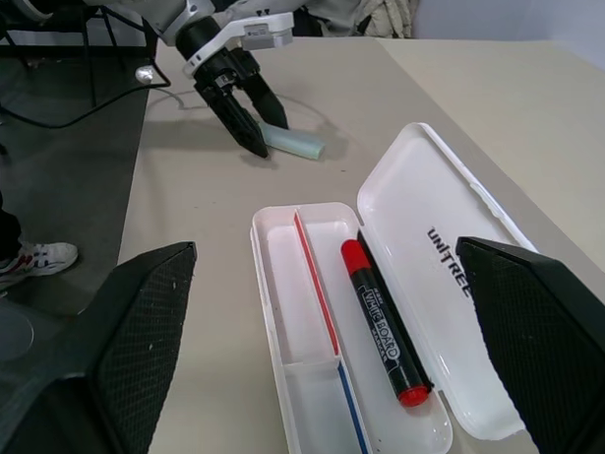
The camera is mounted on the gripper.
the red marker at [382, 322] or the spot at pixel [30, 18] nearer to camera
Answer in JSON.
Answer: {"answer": "red marker at [382, 322]"}
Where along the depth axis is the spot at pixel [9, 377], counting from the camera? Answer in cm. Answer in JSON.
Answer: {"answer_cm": 34.2}
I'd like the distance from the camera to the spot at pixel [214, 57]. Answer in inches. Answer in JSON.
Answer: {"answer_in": 13.2}
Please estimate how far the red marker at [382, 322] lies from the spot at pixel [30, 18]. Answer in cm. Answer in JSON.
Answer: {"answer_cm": 36.2}
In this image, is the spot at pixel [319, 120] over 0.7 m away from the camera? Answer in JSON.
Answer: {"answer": false}
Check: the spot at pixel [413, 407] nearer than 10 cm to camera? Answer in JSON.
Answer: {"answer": false}
